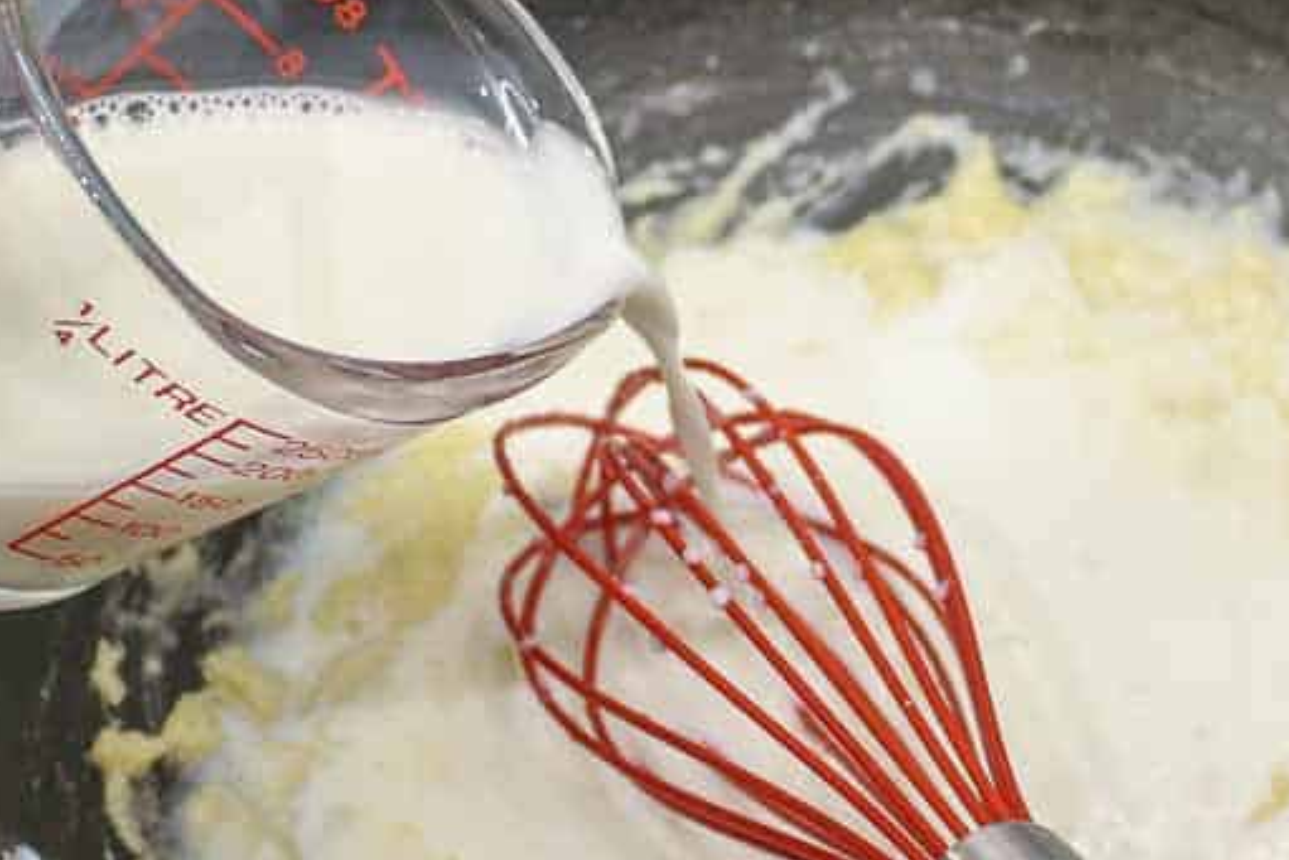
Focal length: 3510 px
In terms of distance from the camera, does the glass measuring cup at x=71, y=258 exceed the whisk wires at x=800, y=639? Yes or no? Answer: No.
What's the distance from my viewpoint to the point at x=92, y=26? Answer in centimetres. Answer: About 49.8 centimetres.
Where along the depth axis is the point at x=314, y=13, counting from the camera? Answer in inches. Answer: About 20.1 inches.
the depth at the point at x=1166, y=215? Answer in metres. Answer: About 0.635 metres.
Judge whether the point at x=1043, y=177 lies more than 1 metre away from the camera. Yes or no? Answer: No.
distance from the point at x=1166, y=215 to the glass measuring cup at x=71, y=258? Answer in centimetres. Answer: About 25.8 centimetres.
